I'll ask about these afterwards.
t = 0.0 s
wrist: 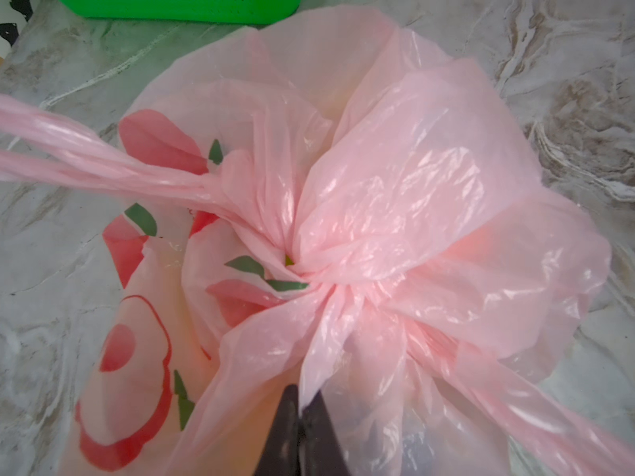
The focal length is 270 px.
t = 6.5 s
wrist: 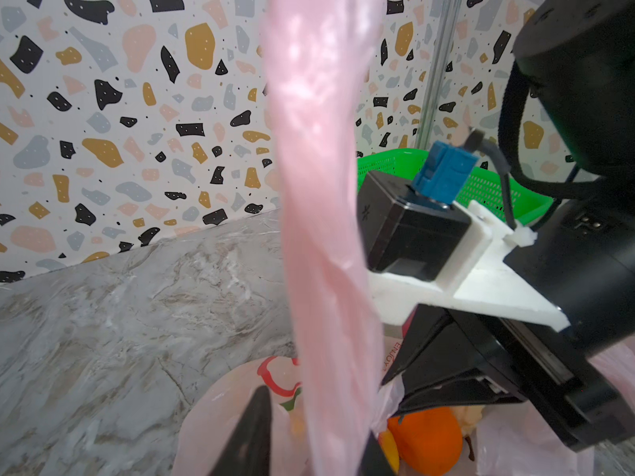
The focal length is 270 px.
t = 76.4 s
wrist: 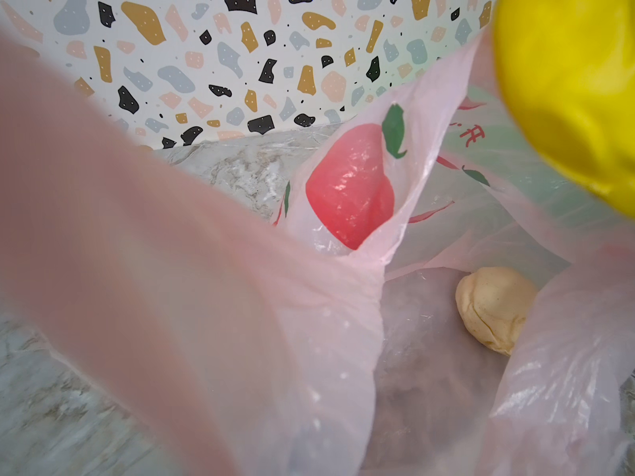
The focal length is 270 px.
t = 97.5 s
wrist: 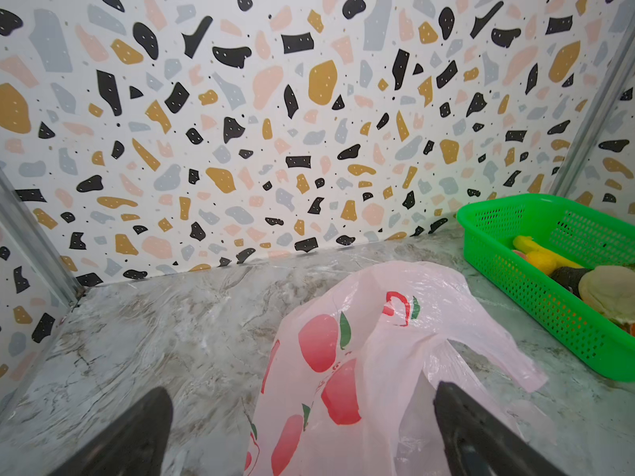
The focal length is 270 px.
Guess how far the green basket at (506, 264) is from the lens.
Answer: 476 millimeters.
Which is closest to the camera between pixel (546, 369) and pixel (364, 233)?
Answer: Pixel (546, 369).
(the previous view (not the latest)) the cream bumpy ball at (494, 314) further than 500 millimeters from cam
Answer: No.
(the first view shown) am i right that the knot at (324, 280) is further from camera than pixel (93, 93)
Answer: No.
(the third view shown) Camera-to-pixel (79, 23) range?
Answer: 408 millimeters.
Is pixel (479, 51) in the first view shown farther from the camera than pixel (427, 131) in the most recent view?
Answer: No.
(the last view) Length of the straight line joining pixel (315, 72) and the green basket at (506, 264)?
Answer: 457 millimeters.
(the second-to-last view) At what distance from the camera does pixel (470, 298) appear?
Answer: 267 millimeters.
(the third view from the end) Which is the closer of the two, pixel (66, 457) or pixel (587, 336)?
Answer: Pixel (587, 336).
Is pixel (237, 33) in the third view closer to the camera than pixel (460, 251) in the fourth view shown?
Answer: Yes.
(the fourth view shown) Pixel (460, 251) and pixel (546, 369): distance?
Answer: 272 millimeters.
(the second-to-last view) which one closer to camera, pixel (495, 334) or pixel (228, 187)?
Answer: Pixel (495, 334).
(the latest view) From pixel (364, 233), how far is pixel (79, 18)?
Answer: 614 millimeters.
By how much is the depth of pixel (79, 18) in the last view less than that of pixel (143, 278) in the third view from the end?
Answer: 107 millimeters.
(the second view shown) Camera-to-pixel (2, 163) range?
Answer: 412 millimeters.
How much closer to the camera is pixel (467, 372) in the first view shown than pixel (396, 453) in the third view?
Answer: 121 millimeters.
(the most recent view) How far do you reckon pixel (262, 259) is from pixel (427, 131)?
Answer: 449 millimeters.
